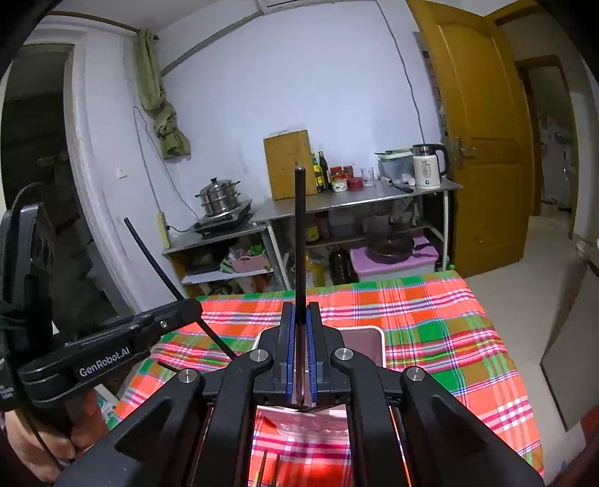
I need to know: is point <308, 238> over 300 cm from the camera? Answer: No
